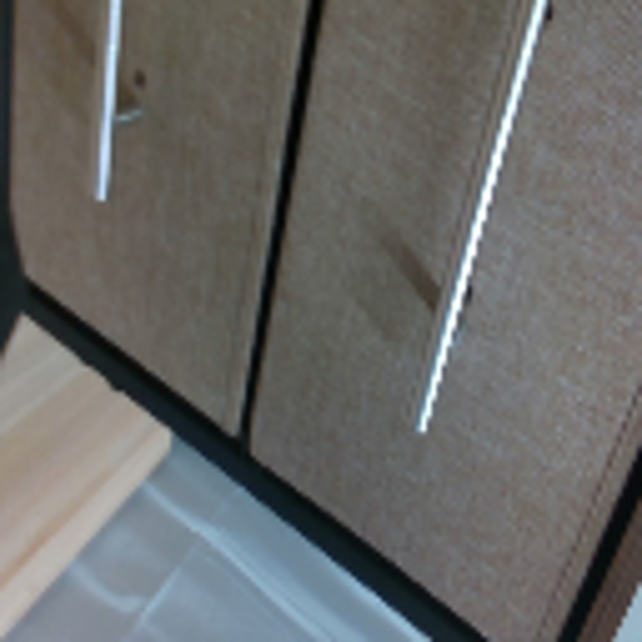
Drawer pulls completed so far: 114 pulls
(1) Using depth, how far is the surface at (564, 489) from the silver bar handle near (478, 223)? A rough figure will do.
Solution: 112mm
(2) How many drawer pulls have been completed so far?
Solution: So far, 114 drawer pulls have been completed.
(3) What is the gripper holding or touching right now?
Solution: No gripper is visible, and nothing in view is being held or touched.
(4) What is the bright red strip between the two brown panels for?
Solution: The strip between them is black, not red.
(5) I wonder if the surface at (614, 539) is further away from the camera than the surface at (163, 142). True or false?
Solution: False
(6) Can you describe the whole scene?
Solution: The view is tilted and blurry, showing brown, woven-looking panels with long silver bar handles, separated and edged by black strips. Below them at the lower left are a pale wooden piece and a grey surface with lighter streaks.
